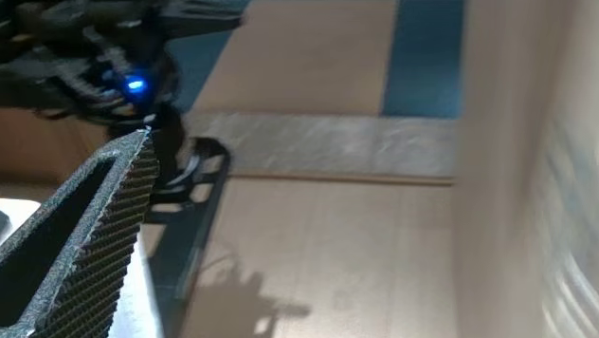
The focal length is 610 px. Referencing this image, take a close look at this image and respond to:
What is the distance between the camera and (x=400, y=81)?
175.3 centimetres

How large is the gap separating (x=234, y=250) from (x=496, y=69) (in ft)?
2.703

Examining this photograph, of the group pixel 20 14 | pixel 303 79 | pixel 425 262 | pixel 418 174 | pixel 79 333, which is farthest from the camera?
pixel 303 79

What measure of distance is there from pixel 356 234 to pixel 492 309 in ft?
2.216

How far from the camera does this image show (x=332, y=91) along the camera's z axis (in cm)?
176.1

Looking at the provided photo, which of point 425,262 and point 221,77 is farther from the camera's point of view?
point 221,77

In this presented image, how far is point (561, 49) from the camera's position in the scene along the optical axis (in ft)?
1.205

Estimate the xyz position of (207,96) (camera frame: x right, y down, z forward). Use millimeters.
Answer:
(-275, -212, 1847)

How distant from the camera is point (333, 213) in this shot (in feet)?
4.549

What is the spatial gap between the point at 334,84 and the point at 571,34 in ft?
4.797

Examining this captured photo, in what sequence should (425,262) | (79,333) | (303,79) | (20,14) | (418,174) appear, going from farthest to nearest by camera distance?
(303,79), (418,174), (425,262), (20,14), (79,333)

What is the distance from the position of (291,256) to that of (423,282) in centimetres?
28.8

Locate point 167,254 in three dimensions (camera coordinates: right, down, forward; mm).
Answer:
(-138, 91, 642)

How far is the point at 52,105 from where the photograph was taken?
64.7 cm

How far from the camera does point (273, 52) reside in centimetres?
198.2

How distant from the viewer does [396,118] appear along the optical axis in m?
1.596

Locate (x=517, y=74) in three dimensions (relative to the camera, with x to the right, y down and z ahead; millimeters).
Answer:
(194, -83, 538)

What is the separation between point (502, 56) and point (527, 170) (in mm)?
199

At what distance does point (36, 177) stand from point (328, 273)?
0.827m

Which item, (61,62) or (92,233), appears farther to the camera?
(61,62)

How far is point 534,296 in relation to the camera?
16.99 inches

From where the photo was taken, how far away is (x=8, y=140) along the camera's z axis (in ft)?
5.026

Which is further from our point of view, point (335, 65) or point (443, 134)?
point (335, 65)
